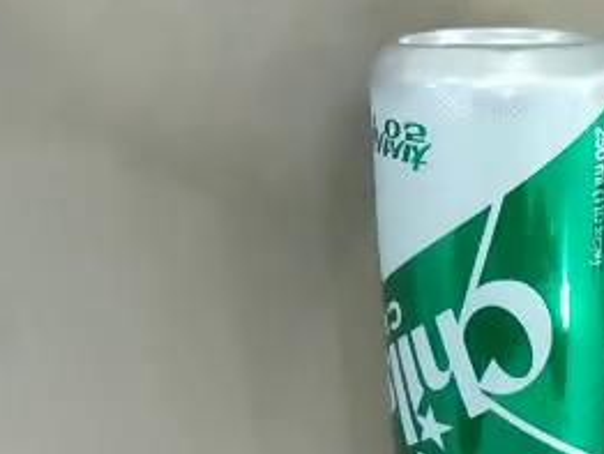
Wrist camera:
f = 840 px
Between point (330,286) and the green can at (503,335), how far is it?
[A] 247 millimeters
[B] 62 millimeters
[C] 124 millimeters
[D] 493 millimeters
[B] 62 millimeters
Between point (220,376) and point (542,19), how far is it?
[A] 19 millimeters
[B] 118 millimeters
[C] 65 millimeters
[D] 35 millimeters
[B] 118 millimeters
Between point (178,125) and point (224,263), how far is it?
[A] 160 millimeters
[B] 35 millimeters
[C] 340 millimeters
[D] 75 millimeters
[B] 35 millimeters
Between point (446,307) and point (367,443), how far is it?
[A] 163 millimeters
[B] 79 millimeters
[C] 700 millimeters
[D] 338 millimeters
[B] 79 millimeters
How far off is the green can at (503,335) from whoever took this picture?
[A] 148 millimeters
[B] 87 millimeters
[A] 148 millimeters
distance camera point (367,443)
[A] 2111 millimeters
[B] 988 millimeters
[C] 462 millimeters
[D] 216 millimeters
[D] 216 millimeters
